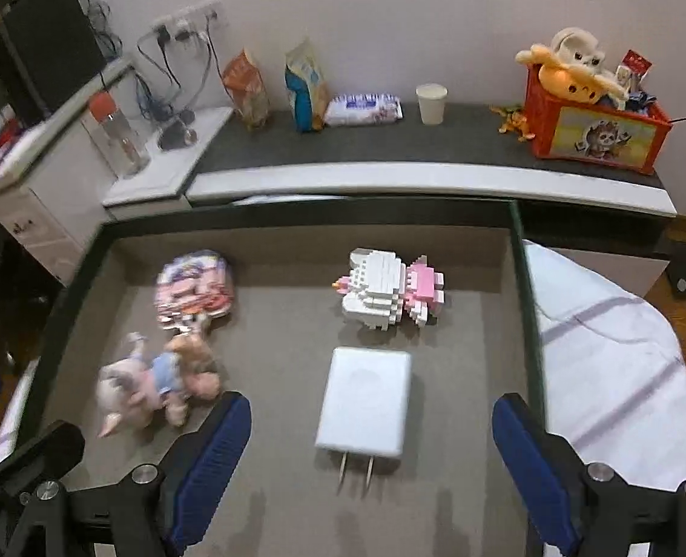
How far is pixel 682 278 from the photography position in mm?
868

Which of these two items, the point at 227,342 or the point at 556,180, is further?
the point at 556,180

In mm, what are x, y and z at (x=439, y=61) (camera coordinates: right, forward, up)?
(235, 821, 563)

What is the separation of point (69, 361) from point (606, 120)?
93.1 cm

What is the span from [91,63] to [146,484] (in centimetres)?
120.6

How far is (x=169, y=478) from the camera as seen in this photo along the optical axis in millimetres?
71

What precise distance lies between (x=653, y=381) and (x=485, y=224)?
0.137 metres

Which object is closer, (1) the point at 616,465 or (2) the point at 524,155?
(1) the point at 616,465

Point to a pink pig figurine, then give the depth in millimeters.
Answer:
(153, 383), 182 millimeters

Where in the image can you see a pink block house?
(194,289)

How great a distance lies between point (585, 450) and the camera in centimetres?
14.4

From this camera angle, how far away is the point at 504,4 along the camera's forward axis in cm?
64.8

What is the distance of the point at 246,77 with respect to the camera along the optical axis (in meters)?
0.861

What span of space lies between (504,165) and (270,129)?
1.994 feet

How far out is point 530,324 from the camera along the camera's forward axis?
14.0 cm

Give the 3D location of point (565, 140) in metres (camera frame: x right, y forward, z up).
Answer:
(0.482, 0.677, 0.315)

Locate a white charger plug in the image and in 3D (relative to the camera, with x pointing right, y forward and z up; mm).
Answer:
(365, 401), at (10, 162, -55)

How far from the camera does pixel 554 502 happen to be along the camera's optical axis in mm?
62

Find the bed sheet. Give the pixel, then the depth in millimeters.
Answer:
(619, 371), 162 millimeters

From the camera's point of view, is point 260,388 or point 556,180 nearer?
point 260,388

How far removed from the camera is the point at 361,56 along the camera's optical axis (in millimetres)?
853
